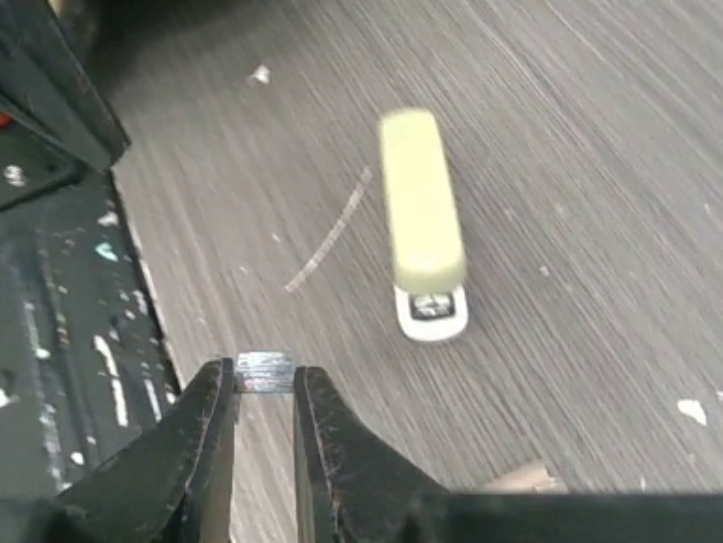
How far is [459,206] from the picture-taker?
0.365 m

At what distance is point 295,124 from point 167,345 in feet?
0.463

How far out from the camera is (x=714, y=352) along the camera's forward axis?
12.44 inches

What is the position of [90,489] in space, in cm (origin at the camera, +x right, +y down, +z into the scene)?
(-3.1, 2.5, 8.1)

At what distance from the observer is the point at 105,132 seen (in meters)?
0.159

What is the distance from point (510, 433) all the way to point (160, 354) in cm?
16.2

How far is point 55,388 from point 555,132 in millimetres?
276

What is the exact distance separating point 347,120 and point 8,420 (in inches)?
9.06

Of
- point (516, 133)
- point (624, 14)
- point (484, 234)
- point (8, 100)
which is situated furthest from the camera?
point (624, 14)

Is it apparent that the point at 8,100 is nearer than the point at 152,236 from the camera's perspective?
Yes

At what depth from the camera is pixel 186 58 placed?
43.9 centimetres

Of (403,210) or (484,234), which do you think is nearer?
(403,210)

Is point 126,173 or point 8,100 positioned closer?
point 8,100

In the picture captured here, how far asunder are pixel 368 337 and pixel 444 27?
0.641ft

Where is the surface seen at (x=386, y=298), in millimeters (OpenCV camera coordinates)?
(11, 13, 345)

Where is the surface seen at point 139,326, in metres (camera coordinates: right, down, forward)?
(-0.108, 0.027, 0.350)

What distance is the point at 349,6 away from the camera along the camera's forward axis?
1.454 ft

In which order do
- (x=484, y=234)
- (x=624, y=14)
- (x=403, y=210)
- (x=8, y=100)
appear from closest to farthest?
(x=8, y=100)
(x=403, y=210)
(x=484, y=234)
(x=624, y=14)

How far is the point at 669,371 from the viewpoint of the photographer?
0.314 meters

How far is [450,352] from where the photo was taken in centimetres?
32.7

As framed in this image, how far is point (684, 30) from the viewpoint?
0.403m

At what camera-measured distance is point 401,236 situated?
0.296 m

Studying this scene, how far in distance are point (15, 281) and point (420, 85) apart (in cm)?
24.0
